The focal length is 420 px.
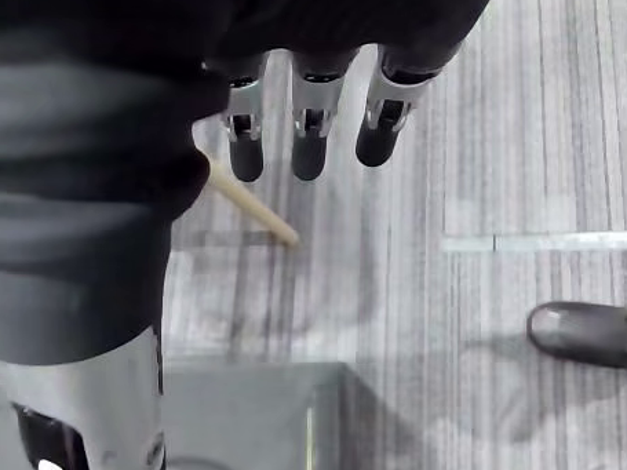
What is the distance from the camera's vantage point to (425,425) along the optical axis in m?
0.549

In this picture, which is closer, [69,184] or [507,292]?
[69,184]

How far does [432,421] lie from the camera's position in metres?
0.548

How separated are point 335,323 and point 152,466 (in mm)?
556

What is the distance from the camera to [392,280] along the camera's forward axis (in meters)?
0.612

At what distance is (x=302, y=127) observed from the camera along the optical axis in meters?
0.175

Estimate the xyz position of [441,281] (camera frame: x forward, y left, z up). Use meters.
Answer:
(0.595, -0.174, -0.066)

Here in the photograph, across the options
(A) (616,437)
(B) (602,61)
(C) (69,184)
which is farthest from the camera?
(B) (602,61)

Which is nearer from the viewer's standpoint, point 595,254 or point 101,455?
point 101,455

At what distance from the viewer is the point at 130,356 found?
0.191 ft

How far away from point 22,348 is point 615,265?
0.646 meters

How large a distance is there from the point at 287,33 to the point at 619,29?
0.725 metres

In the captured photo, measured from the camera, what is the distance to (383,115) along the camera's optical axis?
0.164 meters

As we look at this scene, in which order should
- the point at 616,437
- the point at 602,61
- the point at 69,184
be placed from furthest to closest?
the point at 602,61 → the point at 616,437 → the point at 69,184

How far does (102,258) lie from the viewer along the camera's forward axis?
50mm

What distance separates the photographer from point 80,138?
44 millimetres

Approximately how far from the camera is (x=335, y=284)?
63.1 cm

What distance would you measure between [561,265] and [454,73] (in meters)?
0.316

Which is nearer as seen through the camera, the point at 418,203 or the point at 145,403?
the point at 145,403

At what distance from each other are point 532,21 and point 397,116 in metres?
0.626

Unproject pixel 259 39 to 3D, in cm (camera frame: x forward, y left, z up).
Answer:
(8.0, 1.0, 3.6)

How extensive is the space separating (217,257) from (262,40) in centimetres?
63.8

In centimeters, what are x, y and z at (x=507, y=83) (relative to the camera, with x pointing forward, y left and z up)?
(64.9, -27.1, 21.2)
